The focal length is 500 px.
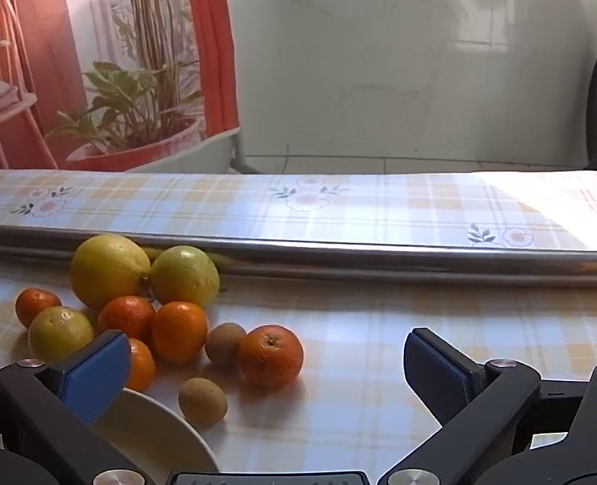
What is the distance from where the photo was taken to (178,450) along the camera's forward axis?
0.234 m

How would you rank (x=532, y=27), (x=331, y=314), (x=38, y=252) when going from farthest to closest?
(x=532, y=27), (x=38, y=252), (x=331, y=314)

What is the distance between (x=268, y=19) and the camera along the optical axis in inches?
49.67

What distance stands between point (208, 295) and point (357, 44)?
3.733 feet

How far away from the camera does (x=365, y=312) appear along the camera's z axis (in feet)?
1.080

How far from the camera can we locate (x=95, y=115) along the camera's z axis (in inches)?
39.98

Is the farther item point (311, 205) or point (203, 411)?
point (311, 205)

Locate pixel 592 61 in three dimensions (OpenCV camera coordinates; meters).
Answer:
(0.846, -0.499, 1.181)

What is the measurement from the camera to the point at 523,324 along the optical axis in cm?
30.7

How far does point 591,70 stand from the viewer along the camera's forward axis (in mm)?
1197

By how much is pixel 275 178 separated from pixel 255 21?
3.133 feet

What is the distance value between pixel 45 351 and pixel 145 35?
35.63 inches

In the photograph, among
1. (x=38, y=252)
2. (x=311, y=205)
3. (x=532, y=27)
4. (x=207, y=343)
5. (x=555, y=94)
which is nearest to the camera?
(x=207, y=343)

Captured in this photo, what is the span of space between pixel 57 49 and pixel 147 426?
0.910m

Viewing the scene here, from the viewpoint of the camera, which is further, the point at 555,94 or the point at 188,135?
the point at 555,94

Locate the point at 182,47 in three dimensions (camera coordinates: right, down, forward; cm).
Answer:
(-26.1, -44.2, 106.1)

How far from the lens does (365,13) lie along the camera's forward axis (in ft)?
4.032

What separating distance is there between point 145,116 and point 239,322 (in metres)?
0.880

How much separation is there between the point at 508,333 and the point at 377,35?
44.84 inches

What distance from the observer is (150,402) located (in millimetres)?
246

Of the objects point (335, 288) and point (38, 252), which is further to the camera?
point (38, 252)

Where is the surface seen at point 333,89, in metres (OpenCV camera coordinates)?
(0.102, -0.429, 1.369)

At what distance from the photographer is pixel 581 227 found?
1.263ft
